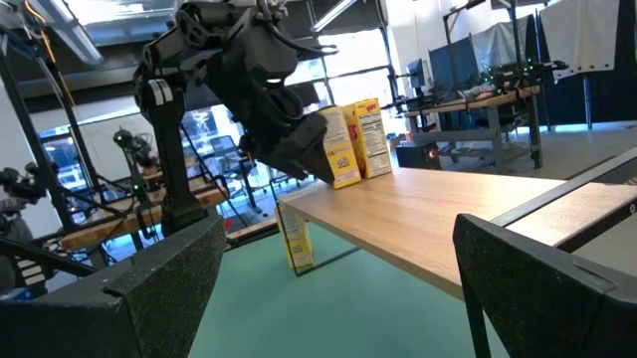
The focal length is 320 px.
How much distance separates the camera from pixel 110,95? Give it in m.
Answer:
Around 4.50 metres.
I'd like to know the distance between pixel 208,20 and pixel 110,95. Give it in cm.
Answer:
Around 506 centimetres.
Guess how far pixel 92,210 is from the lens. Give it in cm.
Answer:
Around 182 centimetres.
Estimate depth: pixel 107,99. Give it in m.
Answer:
Around 4.50 metres.
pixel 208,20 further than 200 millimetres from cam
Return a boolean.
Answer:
True
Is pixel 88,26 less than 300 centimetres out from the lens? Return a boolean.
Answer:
False
